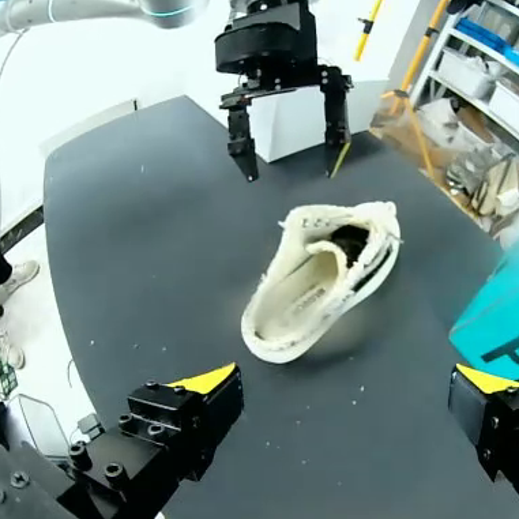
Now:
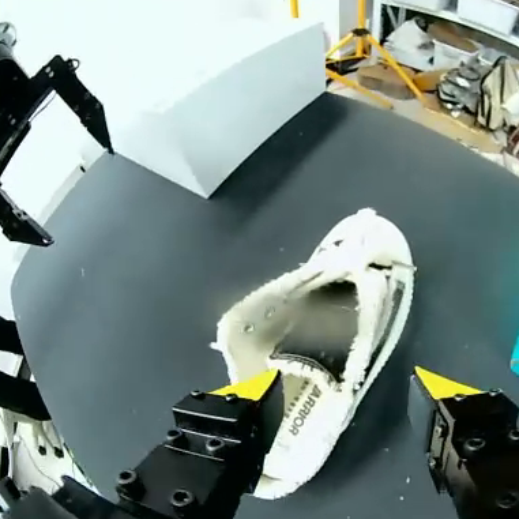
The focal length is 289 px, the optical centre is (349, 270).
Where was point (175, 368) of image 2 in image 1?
[208, 256]
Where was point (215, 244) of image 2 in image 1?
[268, 192]
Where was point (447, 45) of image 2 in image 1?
[469, 130]
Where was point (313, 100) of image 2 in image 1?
[358, 132]
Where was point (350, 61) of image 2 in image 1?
[382, 117]
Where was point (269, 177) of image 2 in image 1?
[315, 168]
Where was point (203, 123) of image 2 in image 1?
[294, 111]
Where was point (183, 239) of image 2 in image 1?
[243, 180]
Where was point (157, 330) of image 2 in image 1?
[203, 227]
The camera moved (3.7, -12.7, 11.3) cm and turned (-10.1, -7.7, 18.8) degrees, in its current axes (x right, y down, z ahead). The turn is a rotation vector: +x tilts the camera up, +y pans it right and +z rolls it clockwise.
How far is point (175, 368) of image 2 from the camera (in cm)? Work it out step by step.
Match in image 1: (208, 256)
Lens distortion: too large to triangulate
Depth by eye ≈ 24.1 cm
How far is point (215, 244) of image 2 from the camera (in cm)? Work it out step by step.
Match in image 1: (268, 192)
Lens distortion: too large to triangulate
Depth by eye ≈ 30.3 cm
